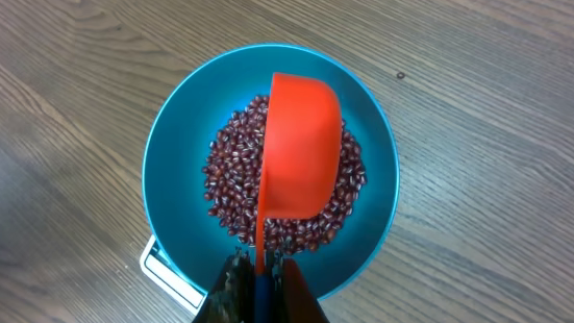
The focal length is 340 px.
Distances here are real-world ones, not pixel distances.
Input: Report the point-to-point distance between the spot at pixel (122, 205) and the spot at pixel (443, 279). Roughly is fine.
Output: around 31 centimetres
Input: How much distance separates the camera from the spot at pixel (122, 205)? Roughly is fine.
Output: around 34 centimetres
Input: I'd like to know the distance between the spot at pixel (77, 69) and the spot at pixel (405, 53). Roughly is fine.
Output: around 35 centimetres
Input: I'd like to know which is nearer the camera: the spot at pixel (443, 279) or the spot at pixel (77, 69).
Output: the spot at pixel (443, 279)
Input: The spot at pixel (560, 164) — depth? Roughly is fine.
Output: around 27 centimetres
